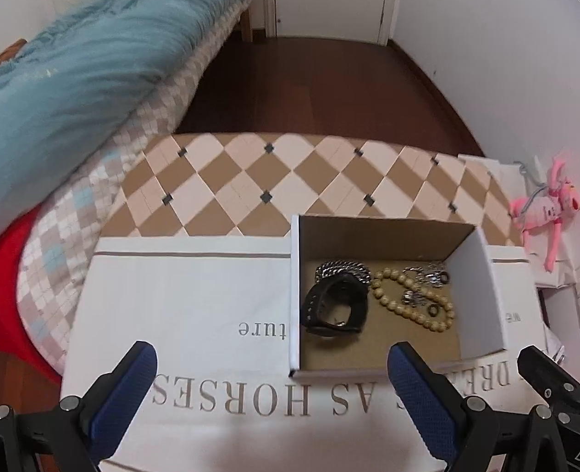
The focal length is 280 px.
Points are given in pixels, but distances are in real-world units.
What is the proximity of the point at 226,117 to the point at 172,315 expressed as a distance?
3.508ft

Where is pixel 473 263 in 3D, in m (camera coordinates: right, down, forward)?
(0.175, 0.021, 0.225)

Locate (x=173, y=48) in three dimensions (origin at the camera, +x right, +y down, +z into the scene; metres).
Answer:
(-0.205, -0.354, 0.405)

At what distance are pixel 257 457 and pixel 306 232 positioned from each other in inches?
7.76

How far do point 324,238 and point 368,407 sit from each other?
0.154 meters

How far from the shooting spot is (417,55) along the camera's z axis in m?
1.396

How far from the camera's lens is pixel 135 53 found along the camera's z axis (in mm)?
326

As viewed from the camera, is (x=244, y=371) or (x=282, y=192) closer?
(x=244, y=371)

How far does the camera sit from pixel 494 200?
0.337m

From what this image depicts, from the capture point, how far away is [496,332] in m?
0.178

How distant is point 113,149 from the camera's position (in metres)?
0.349

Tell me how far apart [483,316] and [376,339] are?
104mm

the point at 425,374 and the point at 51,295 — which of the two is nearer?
the point at 425,374

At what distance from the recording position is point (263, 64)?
1.422 m

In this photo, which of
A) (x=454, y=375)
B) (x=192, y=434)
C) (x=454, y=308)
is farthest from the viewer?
(x=454, y=308)

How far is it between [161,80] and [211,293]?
16.43 inches

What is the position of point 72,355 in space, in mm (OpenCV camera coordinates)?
(-226, 120, 208)

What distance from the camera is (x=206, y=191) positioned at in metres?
0.321

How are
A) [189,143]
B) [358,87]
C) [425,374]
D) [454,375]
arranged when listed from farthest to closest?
1. [358,87]
2. [189,143]
3. [454,375]
4. [425,374]

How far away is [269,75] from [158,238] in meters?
1.364

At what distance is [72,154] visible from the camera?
0.916 ft

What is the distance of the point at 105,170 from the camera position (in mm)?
326
